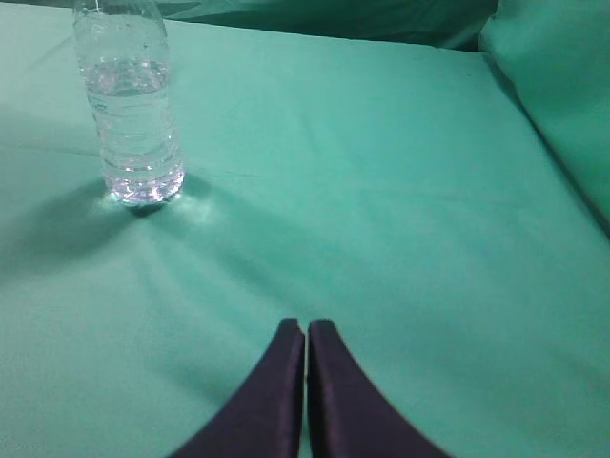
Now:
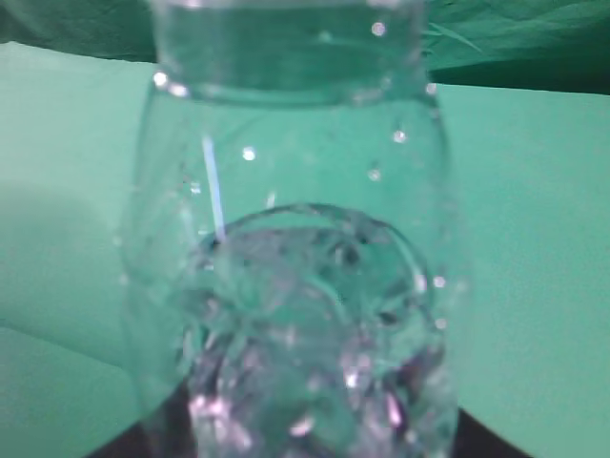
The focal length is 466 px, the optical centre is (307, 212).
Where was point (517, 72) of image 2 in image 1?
[252, 19]
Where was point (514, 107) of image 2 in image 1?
[247, 39]
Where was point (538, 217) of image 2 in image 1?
[241, 89]
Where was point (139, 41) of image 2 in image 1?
out of view
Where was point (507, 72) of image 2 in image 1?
[247, 18]
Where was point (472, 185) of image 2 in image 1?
[213, 76]
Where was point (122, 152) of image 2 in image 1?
out of view
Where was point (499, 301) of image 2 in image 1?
[213, 118]
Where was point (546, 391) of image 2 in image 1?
[223, 142]
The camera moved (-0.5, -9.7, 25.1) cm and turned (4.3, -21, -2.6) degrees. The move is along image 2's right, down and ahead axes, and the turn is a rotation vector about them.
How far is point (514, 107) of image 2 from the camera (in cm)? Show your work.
Same point in image 1: (247, 39)
Lens distortion: small
Corrected for the turn = (247, 39) rotated by (-4.3, 21, 2.6) degrees = (427, 76)
Disparity in x = 427 - 514 = -87 px
Pixels from centre = 427 - 307 = 120 px
Depth = (focal length · move right - pixels from centre · move ahead) / disparity = (466 · (-0.5) - 120 · 25.1) / (-87) = (-233 - 3012) / (-87) = -3245 / (-87) = 37.3 cm
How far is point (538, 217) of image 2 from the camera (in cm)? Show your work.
Same point in image 1: (241, 89)
Lens distortion: small
Corrected for the turn = (241, 89) rotated by (-4.3, 21, 2.6) degrees = (419, 125)
Disparity in x = 419 - 538 = -119 px
Pixels from centre = 419 - 307 = 112 px
Depth = (focal length · move right - pixels from centre · move ahead) / disparity = (466 · (-0.5) - 112 · 25.1) / (-119) = (-233 - 2811.2) / (-119) = -3044.2 / (-119) = 25.6 cm
